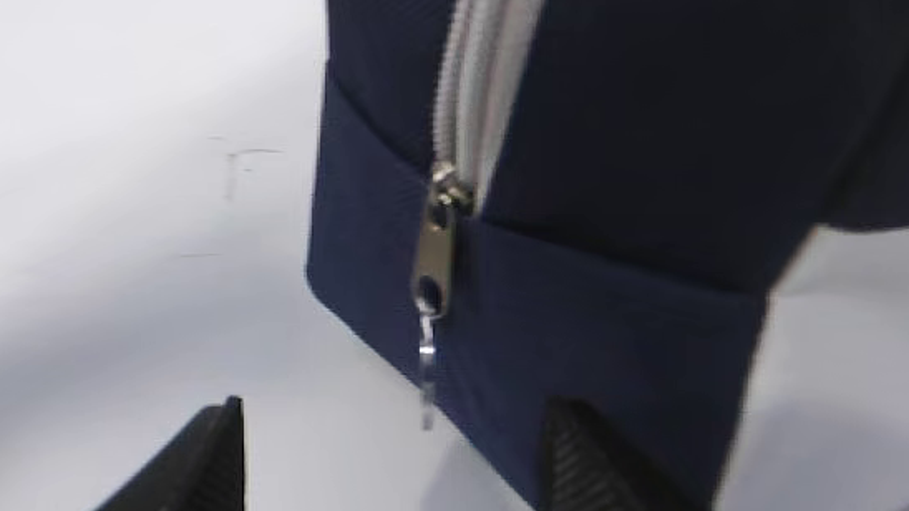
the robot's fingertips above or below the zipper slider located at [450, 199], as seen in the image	below
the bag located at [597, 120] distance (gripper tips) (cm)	5.8
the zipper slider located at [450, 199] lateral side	right
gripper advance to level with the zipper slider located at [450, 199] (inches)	1.5
